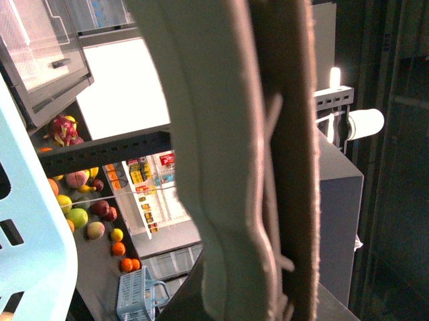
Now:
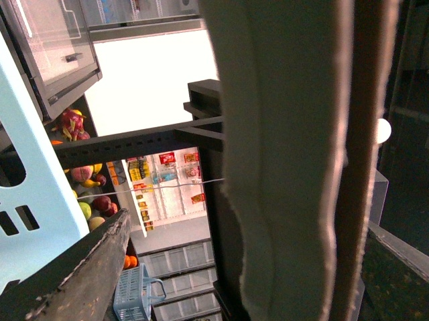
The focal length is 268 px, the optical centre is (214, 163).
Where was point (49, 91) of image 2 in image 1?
[34, 98]
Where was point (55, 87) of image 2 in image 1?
[42, 95]
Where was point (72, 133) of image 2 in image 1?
[64, 139]
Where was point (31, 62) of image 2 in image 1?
[12, 71]
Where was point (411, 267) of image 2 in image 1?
on the gripper
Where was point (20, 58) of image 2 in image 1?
out of view
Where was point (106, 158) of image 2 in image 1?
[92, 164]
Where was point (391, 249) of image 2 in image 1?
on the gripper
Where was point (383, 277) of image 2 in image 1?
on the gripper
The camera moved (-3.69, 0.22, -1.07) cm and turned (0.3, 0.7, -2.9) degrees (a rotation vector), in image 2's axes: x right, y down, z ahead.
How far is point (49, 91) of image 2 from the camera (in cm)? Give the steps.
Match in image 1: (34, 98)
Lens distortion: small
With the camera's turn undone = (34, 98) rotated by (-0.3, -0.7, 2.9) degrees = (33, 90)
Shift in x = 33 - 49 = -16 px
Pixels from centre = 33 - 214 = -181 px
Depth = (focal length * move right - pixels from centre * move ahead) / shift = (268 * (-3.69) - (-181) * (-1.07)) / (-16) = (-988.92 - 193.67) / (-16) = -1182.59 / (-16) = 73.9 cm
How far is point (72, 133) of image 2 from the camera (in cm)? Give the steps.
Match in image 1: (64, 139)
Lens distortion: small
With the camera's turn undone = (64, 139) rotated by (-0.3, -0.7, 2.9) degrees = (61, 133)
Shift in x = 61 - 72 = -11 px
Pixels from centre = 61 - 214 = -153 px
Depth = (focal length * move right - pixels from centre * move ahead) / shift = (268 * (-3.69) - (-153) * (-1.07)) / (-11) = (-988.92 - 163.71) / (-11) = -1152.63 / (-11) = 104.8 cm
